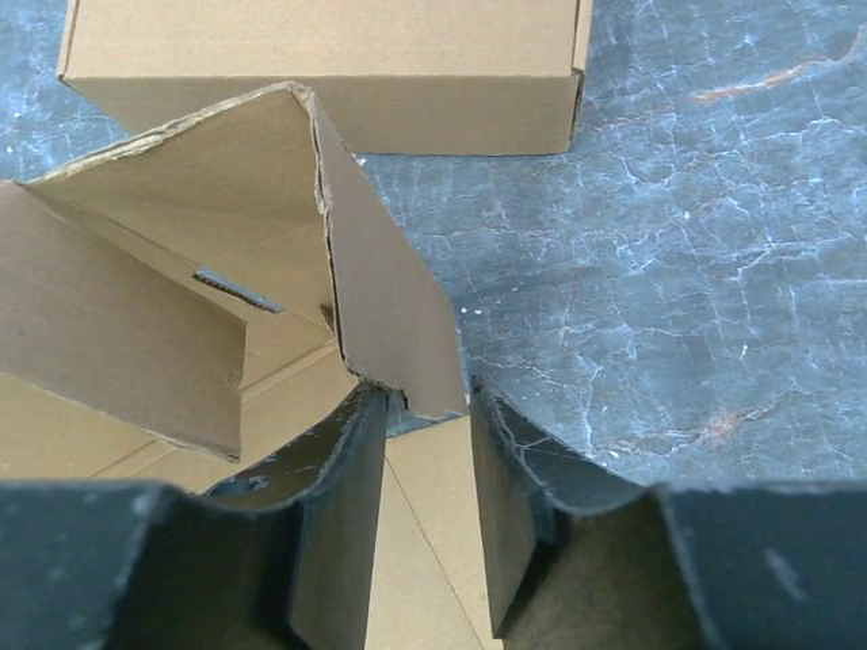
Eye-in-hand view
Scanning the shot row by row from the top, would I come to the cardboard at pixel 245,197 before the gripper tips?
yes
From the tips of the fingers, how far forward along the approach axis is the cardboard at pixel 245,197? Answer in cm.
3.6
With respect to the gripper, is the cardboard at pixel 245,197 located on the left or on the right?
left
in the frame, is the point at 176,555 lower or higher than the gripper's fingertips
lower
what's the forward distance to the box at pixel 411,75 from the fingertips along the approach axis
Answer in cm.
15.1
